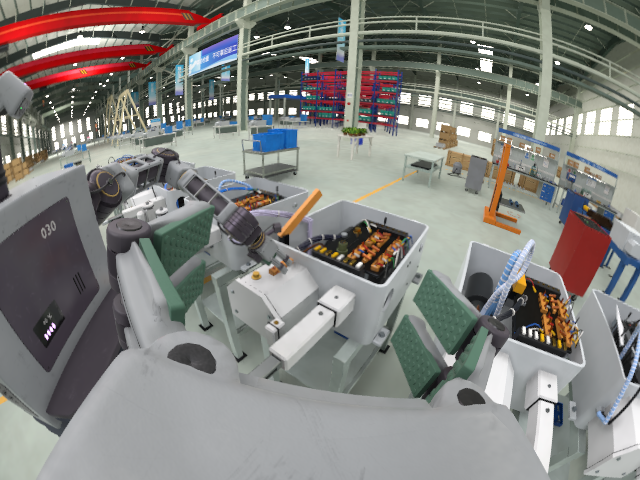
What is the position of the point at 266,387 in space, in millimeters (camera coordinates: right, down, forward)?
(-9, 25, 38)

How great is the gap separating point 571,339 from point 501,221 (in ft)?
15.584

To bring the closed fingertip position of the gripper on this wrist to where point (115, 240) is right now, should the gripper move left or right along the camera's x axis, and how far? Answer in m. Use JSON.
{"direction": "left", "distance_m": 0.057}

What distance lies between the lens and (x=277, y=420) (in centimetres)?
2.8

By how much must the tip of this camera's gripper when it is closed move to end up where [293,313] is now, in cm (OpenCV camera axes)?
(-8.6, 22.6, 69.9)

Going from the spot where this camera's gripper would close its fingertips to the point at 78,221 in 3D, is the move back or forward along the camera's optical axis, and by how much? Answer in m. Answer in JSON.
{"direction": "forward", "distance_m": 0.169}

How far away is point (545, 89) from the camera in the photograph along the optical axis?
21.314 feet

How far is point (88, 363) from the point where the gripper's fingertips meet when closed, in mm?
401

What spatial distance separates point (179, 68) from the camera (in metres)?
21.053

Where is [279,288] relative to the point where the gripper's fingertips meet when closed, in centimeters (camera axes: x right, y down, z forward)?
(-12.9, 13.7, 68.5)

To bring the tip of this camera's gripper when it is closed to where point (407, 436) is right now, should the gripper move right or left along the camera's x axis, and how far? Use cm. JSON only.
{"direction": "right", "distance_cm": 1.7}

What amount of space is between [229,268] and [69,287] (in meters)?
1.027

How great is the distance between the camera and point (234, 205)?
639 millimetres

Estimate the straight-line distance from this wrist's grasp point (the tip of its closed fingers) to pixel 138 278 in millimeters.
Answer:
87

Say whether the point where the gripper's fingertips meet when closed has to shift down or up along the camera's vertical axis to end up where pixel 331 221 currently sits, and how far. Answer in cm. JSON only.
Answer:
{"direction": "up", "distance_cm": 12.6}

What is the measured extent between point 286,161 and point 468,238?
5693 millimetres

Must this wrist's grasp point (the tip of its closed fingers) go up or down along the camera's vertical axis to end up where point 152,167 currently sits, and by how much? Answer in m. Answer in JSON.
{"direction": "up", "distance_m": 0.240}

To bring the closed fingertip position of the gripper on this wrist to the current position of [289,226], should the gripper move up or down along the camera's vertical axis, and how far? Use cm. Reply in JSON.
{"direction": "up", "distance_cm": 7.4}

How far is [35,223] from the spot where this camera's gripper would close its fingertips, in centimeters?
40.3

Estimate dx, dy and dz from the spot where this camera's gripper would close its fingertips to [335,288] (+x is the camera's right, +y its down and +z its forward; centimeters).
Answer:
(5.6, 14.0, 70.8)
